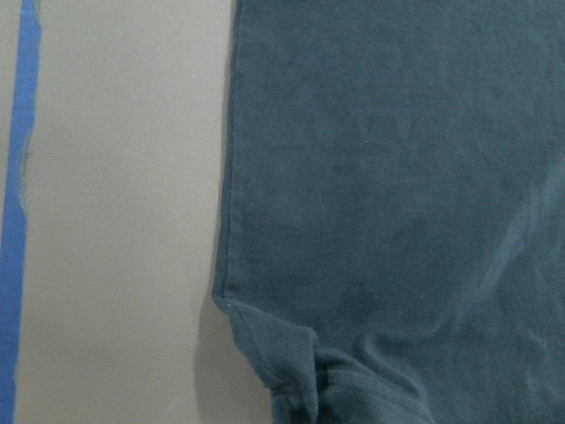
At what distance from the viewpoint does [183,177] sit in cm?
19.8

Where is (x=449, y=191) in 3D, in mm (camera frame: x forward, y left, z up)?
(223, -91, 13)

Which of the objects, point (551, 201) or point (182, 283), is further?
point (551, 201)

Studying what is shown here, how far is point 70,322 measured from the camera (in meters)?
0.18

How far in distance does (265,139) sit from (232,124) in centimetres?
1.8

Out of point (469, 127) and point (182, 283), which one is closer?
point (182, 283)

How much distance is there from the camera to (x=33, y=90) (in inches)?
7.54

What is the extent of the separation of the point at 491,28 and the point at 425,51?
0.05m

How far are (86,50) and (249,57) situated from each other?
0.263 ft

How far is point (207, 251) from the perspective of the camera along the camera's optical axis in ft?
0.63

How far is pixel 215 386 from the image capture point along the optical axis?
7.19 inches

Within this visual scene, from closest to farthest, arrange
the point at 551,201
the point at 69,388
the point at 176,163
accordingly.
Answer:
the point at 69,388
the point at 176,163
the point at 551,201

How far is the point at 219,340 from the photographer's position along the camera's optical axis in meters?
0.19

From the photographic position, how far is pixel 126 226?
0.618 feet

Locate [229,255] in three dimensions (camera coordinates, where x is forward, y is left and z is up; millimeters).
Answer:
(194, 25, -20)

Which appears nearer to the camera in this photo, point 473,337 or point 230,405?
point 230,405

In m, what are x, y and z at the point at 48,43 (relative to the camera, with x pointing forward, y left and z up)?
(0.197, 0.113, 0.082)

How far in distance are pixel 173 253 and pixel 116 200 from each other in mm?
36

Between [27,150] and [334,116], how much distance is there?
0.15 m

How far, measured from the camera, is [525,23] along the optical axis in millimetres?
256

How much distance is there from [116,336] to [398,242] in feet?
0.46

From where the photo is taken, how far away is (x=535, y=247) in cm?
22.7

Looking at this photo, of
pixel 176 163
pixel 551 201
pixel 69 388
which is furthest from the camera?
pixel 551 201
